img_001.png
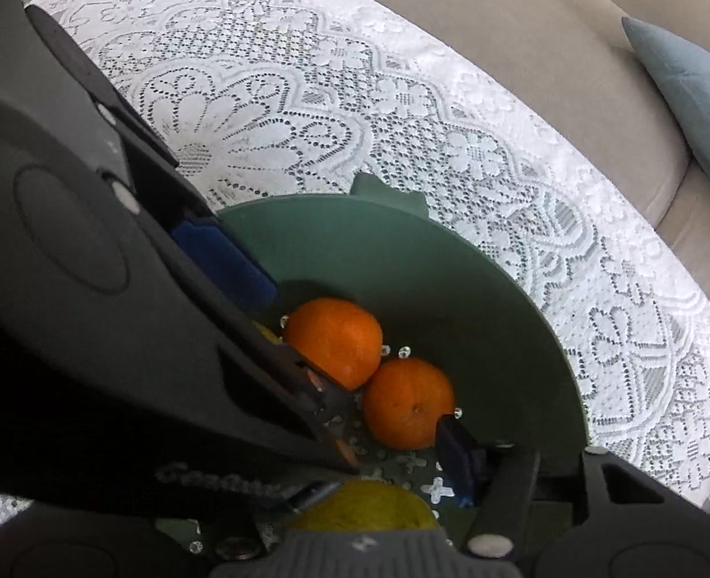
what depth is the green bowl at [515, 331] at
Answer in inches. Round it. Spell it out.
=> Seven inches.
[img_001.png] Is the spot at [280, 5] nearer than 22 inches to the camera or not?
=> Yep.
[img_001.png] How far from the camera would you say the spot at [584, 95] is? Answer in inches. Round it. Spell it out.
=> Sixteen inches.
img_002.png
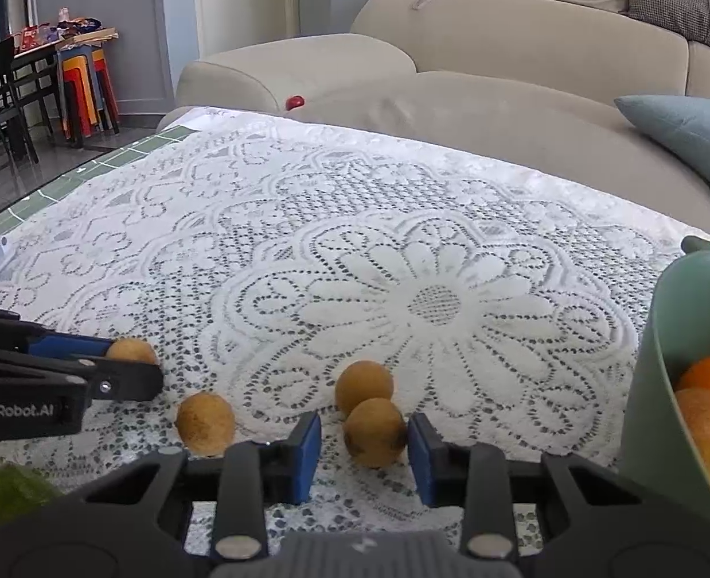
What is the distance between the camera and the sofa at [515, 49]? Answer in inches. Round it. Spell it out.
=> Thirty-eight inches.
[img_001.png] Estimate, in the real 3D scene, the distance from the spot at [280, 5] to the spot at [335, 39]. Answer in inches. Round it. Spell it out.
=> Three inches.
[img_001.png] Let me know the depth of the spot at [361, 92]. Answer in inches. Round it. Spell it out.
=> Thirteen inches.
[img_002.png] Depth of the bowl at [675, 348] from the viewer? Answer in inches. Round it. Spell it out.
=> Six inches.
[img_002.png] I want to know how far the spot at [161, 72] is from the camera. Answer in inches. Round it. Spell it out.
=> Seventy-seven inches.
